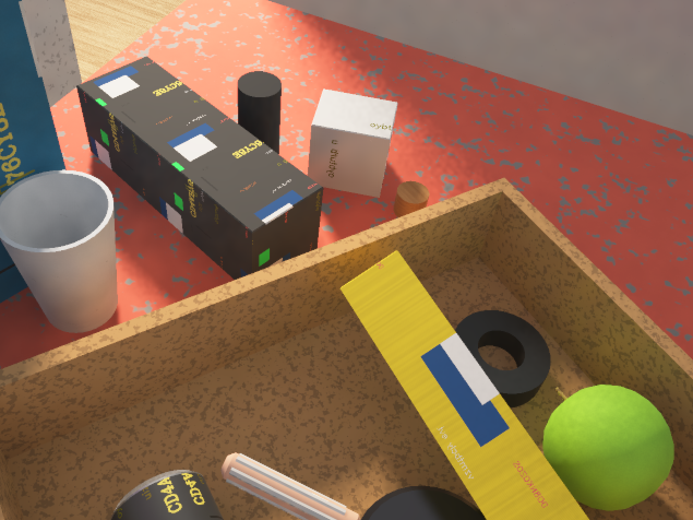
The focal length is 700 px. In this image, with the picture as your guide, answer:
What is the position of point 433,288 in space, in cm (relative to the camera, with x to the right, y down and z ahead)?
(6.6, 2.2, 53.3)

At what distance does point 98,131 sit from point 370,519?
1.215ft

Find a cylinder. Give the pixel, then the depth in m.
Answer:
[260,106], 0.547 m

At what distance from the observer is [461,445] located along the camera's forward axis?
375 mm

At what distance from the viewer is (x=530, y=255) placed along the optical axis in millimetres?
502

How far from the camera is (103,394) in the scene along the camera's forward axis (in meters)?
0.420

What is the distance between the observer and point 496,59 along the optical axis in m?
0.822

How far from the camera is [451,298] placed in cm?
52.8

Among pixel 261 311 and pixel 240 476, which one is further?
pixel 261 311

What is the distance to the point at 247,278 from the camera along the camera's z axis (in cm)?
43.0

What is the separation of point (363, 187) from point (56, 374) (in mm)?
296

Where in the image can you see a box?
(350, 142)

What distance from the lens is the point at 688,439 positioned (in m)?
0.435

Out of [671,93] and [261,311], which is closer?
[261,311]

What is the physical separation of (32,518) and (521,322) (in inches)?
13.03

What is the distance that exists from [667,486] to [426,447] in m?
0.151

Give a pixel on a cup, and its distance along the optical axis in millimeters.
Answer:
(59, 221), 467 millimeters

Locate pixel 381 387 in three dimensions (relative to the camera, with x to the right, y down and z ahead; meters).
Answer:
(0.023, 0.085, 0.473)

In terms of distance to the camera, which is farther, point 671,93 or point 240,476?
point 671,93

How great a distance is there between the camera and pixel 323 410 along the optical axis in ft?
1.501
